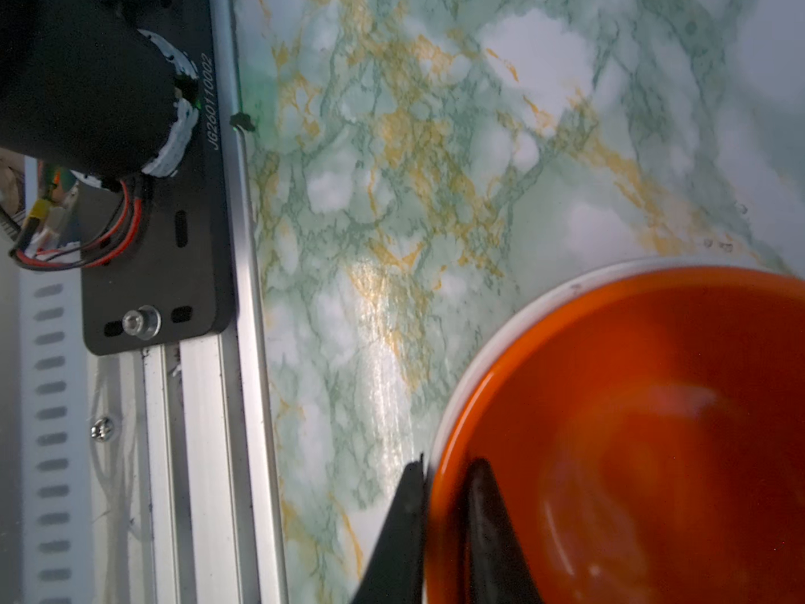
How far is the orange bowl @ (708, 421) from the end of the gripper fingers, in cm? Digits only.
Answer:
7.9
